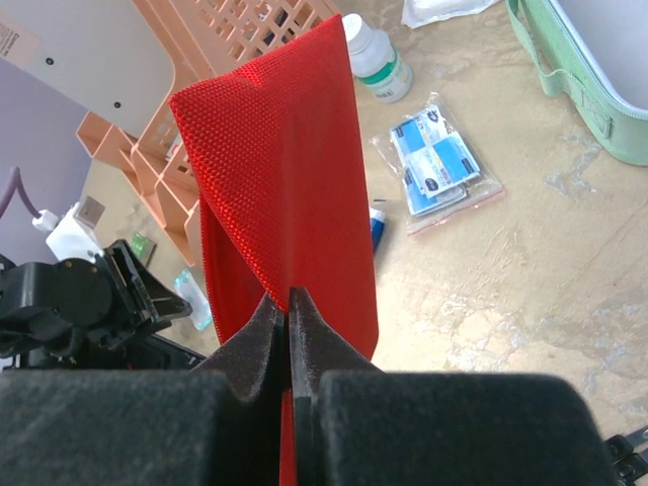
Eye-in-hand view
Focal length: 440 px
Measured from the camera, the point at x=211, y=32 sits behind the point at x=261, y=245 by 10 in.
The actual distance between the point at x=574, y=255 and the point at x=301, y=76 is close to 12 in.
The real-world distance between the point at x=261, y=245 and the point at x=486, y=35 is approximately 16 in.
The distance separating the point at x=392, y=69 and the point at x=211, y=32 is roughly 7 in.
